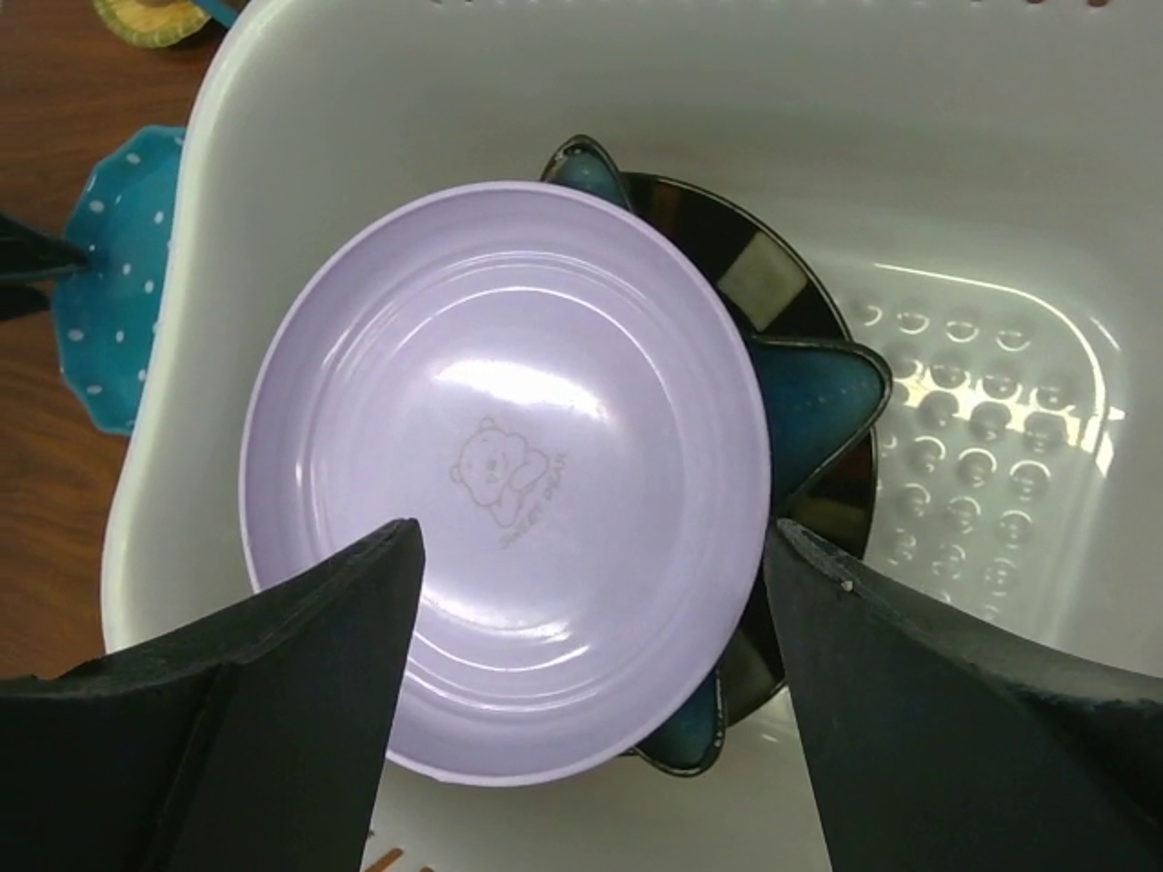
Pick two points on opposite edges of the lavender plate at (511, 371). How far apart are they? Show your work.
True span ~ 19.5 cm
Opposite edges: (338, 253), (688, 697)
Span in the image = sqrt((688 - 338)**2 + (697 - 253)**2) = 565 px
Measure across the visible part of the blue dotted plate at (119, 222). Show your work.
True span ~ 17.9 cm
Opposite edges: (87, 408), (134, 134)
Span in the image = sqrt((134 - 87)**2 + (408 - 134)**2) = 278 px
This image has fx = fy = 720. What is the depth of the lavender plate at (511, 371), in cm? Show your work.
Depth = focal length * true span / span in the image = 720 * 19.5 / 565 = 24.8 cm
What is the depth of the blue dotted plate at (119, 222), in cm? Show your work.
Depth = focal length * true span / span in the image = 720 * 17.9 / 278 = 46.4 cm
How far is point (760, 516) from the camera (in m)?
0.200
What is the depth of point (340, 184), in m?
0.274
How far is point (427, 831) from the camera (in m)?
0.227
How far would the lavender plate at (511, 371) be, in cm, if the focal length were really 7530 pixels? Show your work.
Depth = focal length * true span / span in the image = 7530 * 19.5 / 565 = 259.9 cm
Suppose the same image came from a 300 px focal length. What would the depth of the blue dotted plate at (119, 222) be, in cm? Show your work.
Depth = focal length * true span / span in the image = 300 * 17.9 / 278 = 19.3 cm
